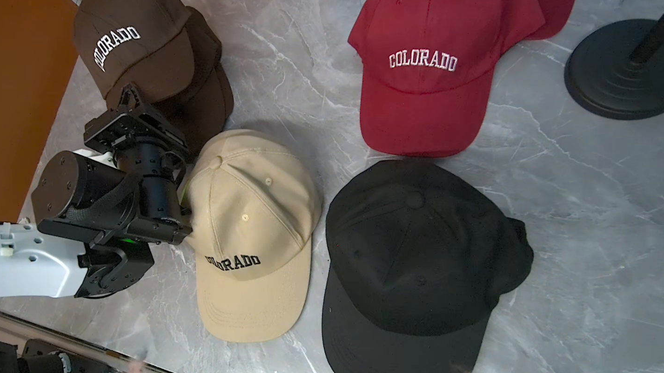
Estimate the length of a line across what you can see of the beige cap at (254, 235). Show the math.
Actual span ~ 26.1 cm
Edges: (250, 129), (259, 341)
Span in the image = sqrt((259 - 250)**2 + (341 - 129)**2) = 212 px
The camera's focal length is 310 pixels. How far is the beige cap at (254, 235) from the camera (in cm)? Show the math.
Depth = focal length * actual span / span in the image = 310 * 26.1 / 212 = 38.2 cm
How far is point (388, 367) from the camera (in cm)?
35.1
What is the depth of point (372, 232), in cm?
30.7
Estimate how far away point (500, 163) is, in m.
0.38
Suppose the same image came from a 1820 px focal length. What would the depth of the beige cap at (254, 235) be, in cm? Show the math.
Depth = focal length * actual span / span in the image = 1820 * 26.1 / 212 = 224.1 cm
